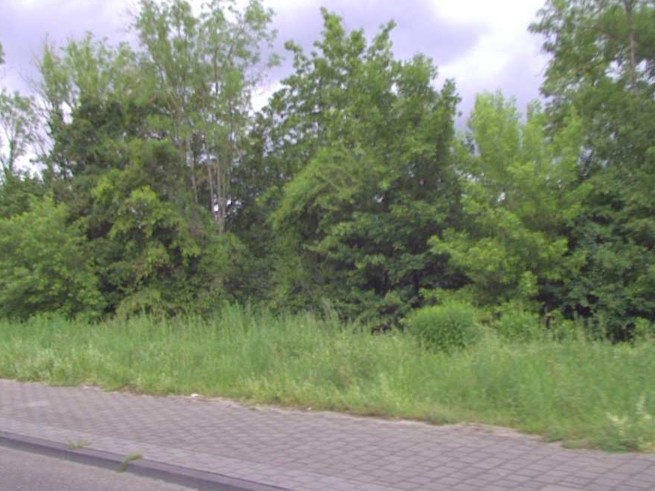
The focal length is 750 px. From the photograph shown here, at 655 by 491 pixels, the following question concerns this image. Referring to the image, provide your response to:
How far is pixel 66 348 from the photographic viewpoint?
14.0 metres

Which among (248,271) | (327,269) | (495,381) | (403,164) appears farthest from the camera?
(248,271)

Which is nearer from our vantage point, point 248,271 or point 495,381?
point 495,381

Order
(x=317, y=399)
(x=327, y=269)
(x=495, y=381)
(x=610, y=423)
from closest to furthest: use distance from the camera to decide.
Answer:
(x=610, y=423) < (x=495, y=381) < (x=317, y=399) < (x=327, y=269)

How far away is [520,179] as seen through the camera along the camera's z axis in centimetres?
2284

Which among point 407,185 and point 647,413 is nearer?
point 647,413

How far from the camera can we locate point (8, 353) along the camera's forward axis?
15206 mm

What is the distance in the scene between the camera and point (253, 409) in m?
9.41

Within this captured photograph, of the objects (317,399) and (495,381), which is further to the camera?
(317,399)

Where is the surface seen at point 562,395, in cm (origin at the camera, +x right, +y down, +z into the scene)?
(253, 158, 808)

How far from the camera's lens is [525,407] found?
26.9 ft

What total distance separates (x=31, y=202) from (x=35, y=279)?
15.5 ft

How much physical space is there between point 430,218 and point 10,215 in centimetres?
2518

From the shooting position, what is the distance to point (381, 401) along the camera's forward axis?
876cm

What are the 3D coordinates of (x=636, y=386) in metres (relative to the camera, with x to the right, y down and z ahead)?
(3.28, 1.47, 8.02)

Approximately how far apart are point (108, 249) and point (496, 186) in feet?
59.8

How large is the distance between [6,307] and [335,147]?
2076cm

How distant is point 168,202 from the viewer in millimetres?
35602

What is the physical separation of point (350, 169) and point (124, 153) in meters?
16.0

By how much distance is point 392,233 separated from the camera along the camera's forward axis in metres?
24.8

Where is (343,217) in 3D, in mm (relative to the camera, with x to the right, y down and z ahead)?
(550, -1010, 27570)

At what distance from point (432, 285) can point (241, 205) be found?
20.1 meters

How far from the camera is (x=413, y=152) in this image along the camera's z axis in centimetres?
2292
